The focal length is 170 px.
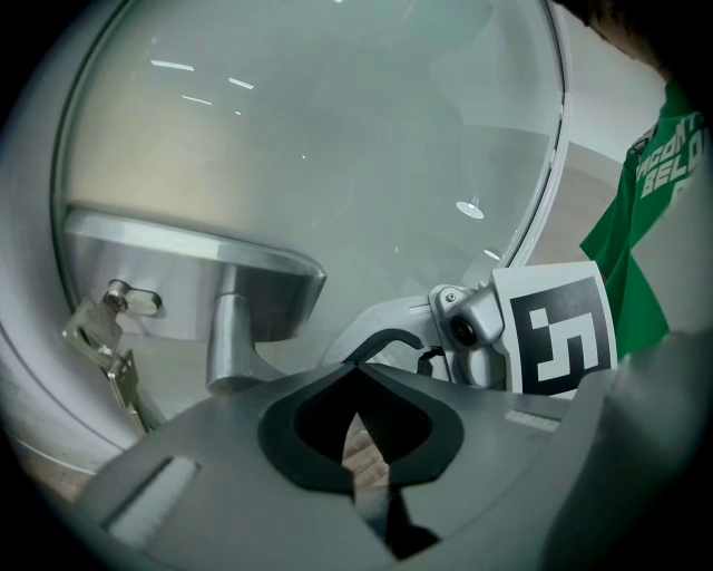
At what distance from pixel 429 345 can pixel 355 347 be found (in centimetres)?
5.1

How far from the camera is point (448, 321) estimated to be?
3.77 inches

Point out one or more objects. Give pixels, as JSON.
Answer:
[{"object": "round handle stem", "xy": [228, 334]}]

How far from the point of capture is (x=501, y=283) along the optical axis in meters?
0.082

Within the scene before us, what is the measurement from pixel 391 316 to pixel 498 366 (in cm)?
7.8

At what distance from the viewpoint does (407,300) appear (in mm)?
119

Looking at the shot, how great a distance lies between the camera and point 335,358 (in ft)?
0.369

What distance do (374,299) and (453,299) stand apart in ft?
0.379

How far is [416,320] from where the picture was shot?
0.113m

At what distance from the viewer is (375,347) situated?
12.1 centimetres

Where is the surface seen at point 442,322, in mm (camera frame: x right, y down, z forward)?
(55, 26, 101)

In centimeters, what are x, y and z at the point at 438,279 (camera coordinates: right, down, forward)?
(13.6, -0.5, 26.7)

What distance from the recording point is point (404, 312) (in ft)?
0.384

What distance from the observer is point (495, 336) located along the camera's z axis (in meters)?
0.076
